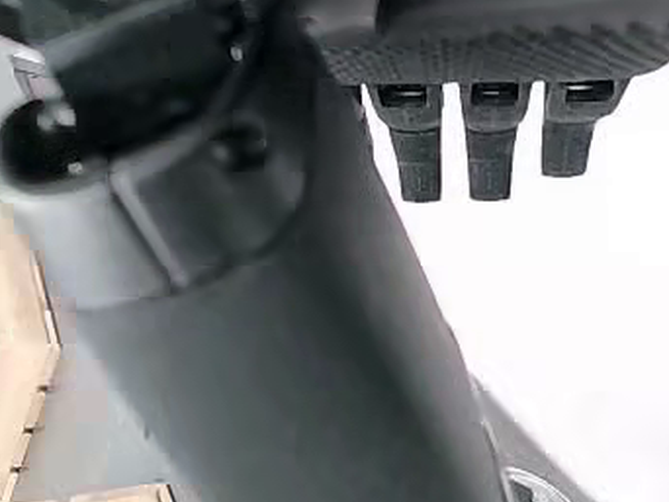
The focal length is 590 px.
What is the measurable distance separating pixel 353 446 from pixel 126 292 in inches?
1.19

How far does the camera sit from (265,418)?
0.213 ft

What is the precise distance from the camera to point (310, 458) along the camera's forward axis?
6.8 centimetres

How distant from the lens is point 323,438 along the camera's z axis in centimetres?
6.7

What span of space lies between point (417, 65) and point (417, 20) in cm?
2.0

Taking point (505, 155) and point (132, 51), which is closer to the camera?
point (132, 51)

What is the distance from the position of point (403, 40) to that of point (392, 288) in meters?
0.029

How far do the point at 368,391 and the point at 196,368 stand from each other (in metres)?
0.019

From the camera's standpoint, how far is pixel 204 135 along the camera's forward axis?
54mm

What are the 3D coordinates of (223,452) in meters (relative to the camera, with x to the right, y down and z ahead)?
(-0.012, 0.022, 0.067)

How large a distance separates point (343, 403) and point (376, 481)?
0.012m

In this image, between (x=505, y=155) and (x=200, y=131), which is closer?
(x=200, y=131)

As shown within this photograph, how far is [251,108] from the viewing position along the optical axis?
0.055 m

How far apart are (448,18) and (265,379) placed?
0.042 meters

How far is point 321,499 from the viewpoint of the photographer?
2.76 inches

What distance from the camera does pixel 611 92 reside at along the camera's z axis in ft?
0.378

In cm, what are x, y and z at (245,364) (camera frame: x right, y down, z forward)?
(-0.9, 1.2, 6.2)

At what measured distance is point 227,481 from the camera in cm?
6.9

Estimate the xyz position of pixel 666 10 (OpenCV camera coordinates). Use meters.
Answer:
(0.035, -0.025, 0.057)

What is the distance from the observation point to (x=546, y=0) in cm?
5.5
